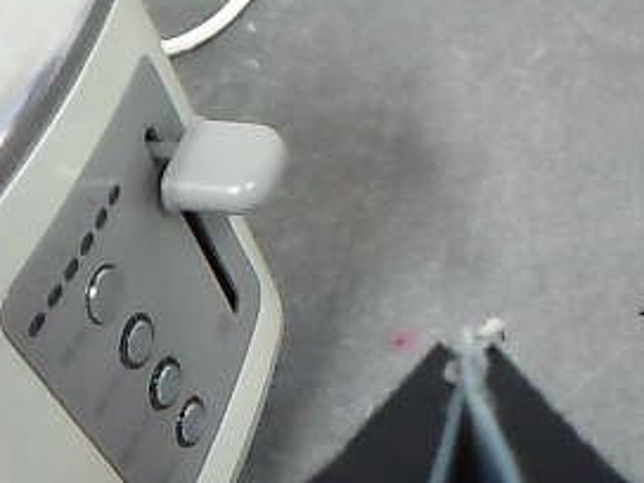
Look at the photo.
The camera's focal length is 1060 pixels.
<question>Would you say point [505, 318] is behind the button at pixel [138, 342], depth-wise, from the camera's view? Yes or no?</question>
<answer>Yes.</answer>
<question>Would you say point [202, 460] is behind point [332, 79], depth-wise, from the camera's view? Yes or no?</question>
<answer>No.</answer>
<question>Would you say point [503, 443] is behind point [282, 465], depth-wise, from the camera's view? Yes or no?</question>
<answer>No.</answer>
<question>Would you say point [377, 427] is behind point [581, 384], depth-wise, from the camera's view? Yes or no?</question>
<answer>No.</answer>
